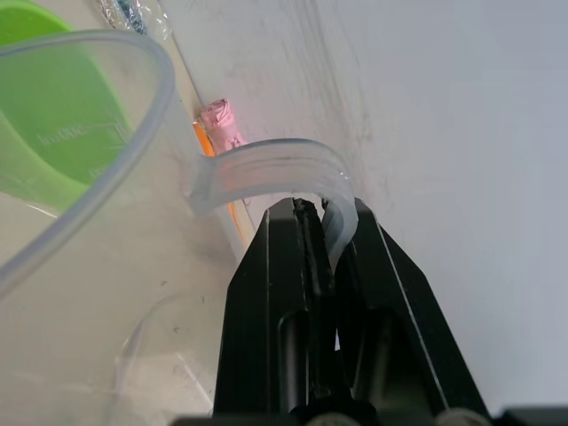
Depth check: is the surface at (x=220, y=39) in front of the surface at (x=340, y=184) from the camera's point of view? Nope
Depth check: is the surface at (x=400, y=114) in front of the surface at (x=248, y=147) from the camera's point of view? Nope
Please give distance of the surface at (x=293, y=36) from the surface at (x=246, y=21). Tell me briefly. About 8.9 cm apart.
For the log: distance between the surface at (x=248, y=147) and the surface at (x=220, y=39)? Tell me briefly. About 64.5 cm.
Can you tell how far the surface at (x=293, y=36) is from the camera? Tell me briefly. That's 62.7 cm.
